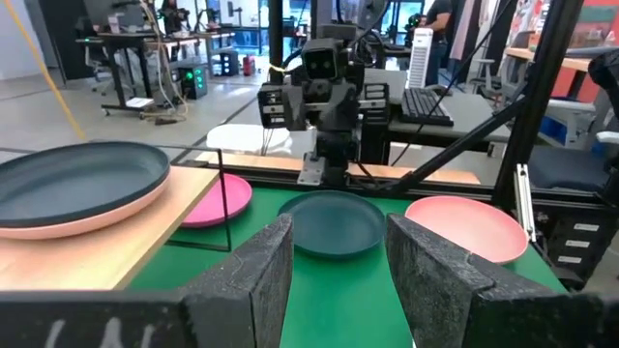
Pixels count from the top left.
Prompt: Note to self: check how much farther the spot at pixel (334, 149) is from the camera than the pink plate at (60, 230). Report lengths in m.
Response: 0.38m

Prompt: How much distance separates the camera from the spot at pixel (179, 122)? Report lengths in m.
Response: 3.55m

